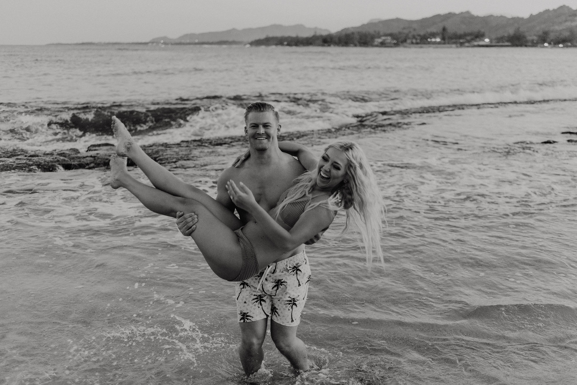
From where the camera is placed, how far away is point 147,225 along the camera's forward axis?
7621 millimetres

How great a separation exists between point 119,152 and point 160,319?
1.83 m

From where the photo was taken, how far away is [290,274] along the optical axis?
12.6 ft

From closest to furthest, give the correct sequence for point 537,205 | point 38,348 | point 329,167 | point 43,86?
point 329,167 < point 38,348 < point 537,205 < point 43,86

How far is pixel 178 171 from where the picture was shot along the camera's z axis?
1130 centimetres

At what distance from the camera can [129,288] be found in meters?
5.57

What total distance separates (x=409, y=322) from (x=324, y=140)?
1090 cm

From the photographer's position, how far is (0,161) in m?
11.9

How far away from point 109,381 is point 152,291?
158cm

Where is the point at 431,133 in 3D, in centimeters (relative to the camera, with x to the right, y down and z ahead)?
(473, -195, 1633)

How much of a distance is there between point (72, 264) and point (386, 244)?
163 inches

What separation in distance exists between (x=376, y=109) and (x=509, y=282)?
17809mm

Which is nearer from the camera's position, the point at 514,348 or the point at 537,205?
the point at 514,348

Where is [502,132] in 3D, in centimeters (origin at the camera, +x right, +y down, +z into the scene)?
(724, -203, 1664)

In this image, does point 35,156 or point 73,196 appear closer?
point 73,196

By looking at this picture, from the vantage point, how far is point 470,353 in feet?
14.6

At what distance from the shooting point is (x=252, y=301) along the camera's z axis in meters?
3.82

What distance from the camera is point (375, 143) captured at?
14703 millimetres

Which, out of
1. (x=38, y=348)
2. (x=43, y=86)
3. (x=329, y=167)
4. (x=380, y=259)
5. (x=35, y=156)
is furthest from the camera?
(x=43, y=86)

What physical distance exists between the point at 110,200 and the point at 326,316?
17.5 feet

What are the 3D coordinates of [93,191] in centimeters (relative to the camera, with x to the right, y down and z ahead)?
(-372, -1, 941)

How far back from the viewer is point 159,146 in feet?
47.7

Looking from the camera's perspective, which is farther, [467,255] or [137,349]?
[467,255]
